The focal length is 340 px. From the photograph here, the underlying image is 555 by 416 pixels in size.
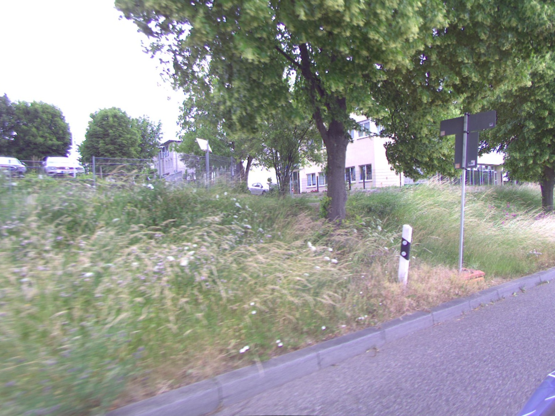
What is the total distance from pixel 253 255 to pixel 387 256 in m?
2.76

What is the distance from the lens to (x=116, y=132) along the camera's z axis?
131 ft

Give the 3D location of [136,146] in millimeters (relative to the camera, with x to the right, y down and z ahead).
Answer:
(-17415, -7337, 42660)

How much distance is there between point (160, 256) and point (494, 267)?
6.16m

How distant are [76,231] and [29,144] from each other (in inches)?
2005

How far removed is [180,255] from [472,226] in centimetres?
794

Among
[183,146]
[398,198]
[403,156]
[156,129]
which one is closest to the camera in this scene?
[403,156]

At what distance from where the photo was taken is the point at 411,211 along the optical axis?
1119cm

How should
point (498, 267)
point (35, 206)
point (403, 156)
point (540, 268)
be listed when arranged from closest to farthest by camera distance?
point (35, 206)
point (498, 267)
point (540, 268)
point (403, 156)

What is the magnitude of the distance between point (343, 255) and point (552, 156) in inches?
486

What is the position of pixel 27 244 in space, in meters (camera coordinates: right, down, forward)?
(-3.43, 0.48, 4.79)

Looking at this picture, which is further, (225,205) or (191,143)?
(191,143)

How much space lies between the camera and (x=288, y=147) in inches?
642

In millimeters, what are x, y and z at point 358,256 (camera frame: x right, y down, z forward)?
(1572, 889, 6617)

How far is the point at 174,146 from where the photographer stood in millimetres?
21107

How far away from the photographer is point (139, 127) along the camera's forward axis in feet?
161

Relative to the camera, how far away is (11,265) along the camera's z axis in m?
4.06

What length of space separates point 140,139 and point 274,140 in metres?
38.5

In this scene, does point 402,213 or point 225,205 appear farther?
point 402,213

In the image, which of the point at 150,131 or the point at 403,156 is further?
the point at 150,131

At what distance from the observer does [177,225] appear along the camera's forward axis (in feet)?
23.2

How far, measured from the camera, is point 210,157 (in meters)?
20.8

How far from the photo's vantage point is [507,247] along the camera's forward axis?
25.9 feet
